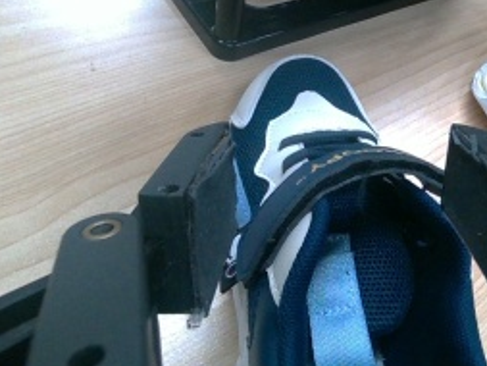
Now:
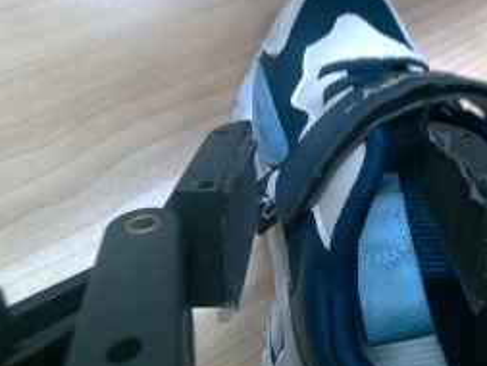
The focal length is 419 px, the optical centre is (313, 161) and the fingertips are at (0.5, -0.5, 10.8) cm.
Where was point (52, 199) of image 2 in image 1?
[29, 262]
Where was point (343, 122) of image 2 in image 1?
[295, 192]
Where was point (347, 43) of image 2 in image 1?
[306, 117]
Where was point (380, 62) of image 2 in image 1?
[334, 135]
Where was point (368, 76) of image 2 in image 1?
[323, 147]
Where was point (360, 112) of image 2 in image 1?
[308, 184]
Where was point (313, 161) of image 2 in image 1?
[268, 227]
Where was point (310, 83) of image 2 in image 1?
[272, 154]
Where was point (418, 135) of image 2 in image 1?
[357, 205]
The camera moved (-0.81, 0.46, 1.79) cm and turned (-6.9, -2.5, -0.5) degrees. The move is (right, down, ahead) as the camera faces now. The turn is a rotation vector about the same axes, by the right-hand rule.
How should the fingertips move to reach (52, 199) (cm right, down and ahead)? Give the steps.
Match in image 1: (29, 262)
Lens distortion: small
Without the rotation = (29, 262) rotated by (6.9, 2.5, 0.5) degrees = (60, 206)
Shift in x = 60 - 52 = 8 px, too small to triangulate
Depth: about 17.1 cm
Right of the camera = (x - centre x) * depth / focal length = (52 - 313) * 17.1 / 419 = -10.7 cm
Down from the camera = (y - centre y) * depth / focal length = (199 - 161) * 17.1 / 419 = 1.6 cm
From the fingertips = (right, down, depth) - fingertips = (-10.7, 1.6, 17.1) - (0.5, -0.5, 10.8) = (-11.2, 2.1, 6.3) cm
Between the fingers? no
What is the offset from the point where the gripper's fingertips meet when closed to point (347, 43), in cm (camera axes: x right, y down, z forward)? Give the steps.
Match in image 1: (306, 117)
Lens distortion: small
Without the rotation = (306, 117) rotated by (6.9, 2.5, 0.5) degrees = (325, 65)
Shift in x = 325 - 347 = -22 px
Pixels from centre = 325 - 313 = 12 px
Depth = (focal length * move right - pixels from centre * move ahead) / shift = (419 * (-0.81) - 12 * 1.79) / (-22) = (-339.39 - 21.48) / (-22) = -360.87 / (-22) = 16.4 cm
Right of the camera = (x - centre x) * depth / focal length = (347 - 313) * 16.4 / 419 = 1.3 cm
Down from the camera = (y - centre y) * depth / focal length = (43 - 161) * 16.4 / 419 = -4.6 cm
From the fingertips = (right, down, depth) - fingertips = (1.3, -4.6, 16.4) - (0.5, -0.5, 10.8) = (0.8, -4.1, 5.6) cm
Between the fingers? no
